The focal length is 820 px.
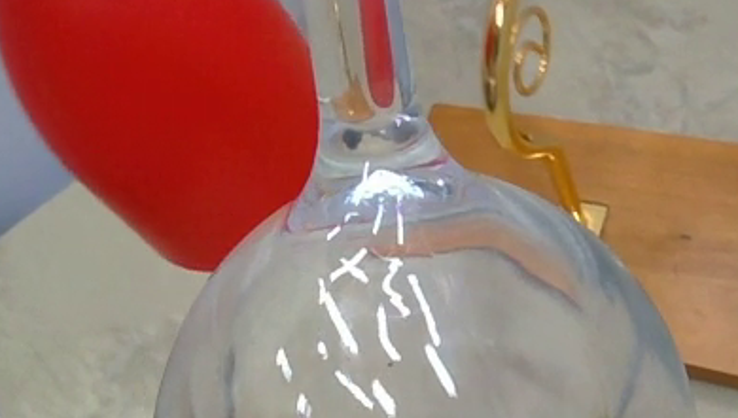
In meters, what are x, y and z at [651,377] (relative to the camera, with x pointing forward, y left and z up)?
(0.089, -0.032, -0.019)

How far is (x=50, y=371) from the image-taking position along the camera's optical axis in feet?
1.68

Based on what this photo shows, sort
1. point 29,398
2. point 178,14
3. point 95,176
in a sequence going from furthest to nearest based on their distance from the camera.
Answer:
point 29,398
point 95,176
point 178,14

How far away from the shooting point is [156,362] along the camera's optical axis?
485 mm

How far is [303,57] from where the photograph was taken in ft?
0.82

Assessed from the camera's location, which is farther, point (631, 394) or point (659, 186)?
point (659, 186)

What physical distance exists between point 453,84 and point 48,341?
0.969 feet

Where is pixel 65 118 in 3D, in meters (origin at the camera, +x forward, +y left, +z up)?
(0.224, 0.077, 0.022)

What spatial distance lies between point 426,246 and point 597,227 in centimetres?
33.3

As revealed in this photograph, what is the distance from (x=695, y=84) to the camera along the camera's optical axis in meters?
0.45

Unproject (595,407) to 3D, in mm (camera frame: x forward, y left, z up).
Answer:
(83, -24, -21)

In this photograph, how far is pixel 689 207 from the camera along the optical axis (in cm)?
38.6

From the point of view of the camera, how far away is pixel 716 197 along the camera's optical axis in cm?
38.4

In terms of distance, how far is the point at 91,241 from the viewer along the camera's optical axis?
55.6 centimetres

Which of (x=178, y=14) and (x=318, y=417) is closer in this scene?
(x=318, y=417)

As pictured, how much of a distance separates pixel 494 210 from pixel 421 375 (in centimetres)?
2.0

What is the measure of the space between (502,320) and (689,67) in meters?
0.41

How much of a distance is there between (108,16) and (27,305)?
1.277ft

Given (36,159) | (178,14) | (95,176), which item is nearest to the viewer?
(178,14)

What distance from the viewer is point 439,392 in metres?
0.08

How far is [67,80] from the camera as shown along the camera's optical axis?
0.709 ft

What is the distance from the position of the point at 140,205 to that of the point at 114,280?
0.31 m

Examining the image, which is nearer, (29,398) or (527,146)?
(527,146)
